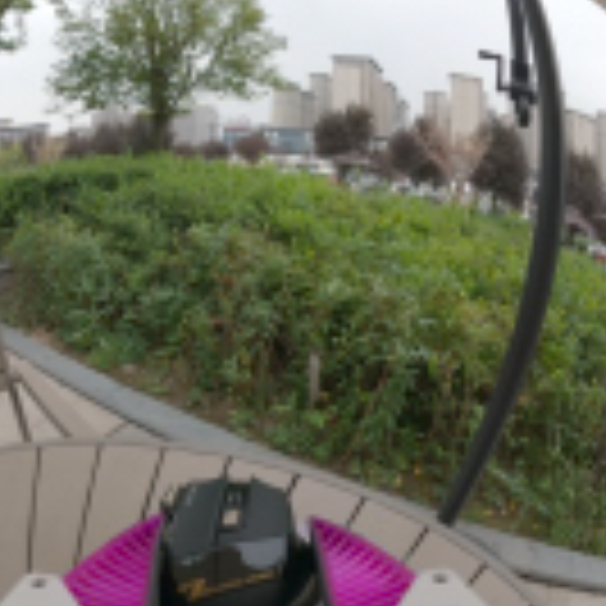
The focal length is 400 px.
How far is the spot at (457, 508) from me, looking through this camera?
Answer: 2.5 ft
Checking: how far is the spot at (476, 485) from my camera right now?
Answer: 2.4 ft
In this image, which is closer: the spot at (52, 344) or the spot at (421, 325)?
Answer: the spot at (421, 325)
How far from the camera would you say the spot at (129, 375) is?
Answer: 6.0 ft
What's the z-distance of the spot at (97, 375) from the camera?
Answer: 5.8 ft
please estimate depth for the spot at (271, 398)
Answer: 5.3 ft
